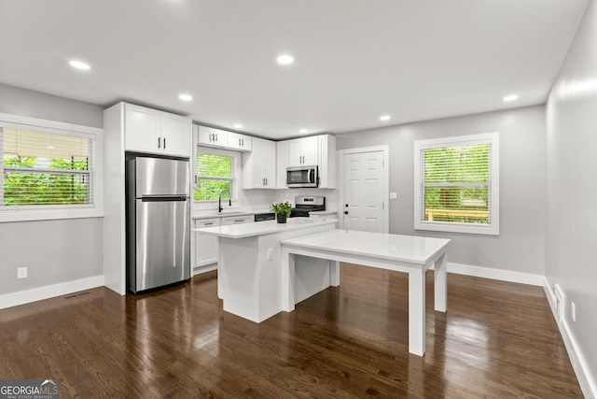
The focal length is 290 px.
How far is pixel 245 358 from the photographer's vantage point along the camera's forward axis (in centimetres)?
222

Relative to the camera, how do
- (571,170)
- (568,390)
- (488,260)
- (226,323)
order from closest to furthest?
(568,390) → (571,170) → (226,323) → (488,260)

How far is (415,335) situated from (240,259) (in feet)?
5.60

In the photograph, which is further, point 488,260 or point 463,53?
point 488,260

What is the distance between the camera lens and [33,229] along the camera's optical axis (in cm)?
341

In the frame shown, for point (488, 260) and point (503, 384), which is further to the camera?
point (488, 260)

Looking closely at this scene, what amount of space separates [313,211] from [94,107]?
378 centimetres

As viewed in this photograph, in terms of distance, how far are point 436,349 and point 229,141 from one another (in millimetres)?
4398

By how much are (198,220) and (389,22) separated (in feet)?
11.8

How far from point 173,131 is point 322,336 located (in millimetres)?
3324

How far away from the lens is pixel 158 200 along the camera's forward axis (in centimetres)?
387

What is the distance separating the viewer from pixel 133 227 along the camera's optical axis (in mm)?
3686

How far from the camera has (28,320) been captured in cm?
287

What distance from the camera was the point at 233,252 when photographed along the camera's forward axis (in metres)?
3.03

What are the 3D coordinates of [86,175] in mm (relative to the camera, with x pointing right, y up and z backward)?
(-2780, 318, -3861)

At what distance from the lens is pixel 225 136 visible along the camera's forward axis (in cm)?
525

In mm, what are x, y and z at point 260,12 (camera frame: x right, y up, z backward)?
(-250, 1234, -1949)

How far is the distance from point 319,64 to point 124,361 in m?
2.90

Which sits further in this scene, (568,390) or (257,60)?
(257,60)

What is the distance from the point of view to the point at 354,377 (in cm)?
198

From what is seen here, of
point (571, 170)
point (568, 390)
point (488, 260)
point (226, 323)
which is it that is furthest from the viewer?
point (488, 260)

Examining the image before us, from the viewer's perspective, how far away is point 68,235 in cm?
367

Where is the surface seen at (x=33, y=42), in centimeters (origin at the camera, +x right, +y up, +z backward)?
(-208, 123, -231)
